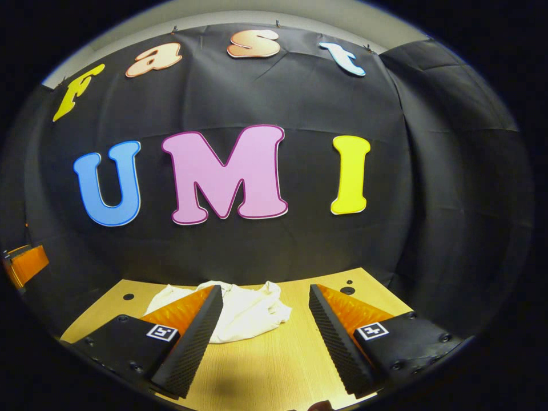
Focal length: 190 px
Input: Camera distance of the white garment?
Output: Looks like 0.475 meters.
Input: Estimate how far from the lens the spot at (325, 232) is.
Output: Its depth is about 0.621 meters.
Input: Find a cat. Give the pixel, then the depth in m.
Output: The camera can't see the cat from here.
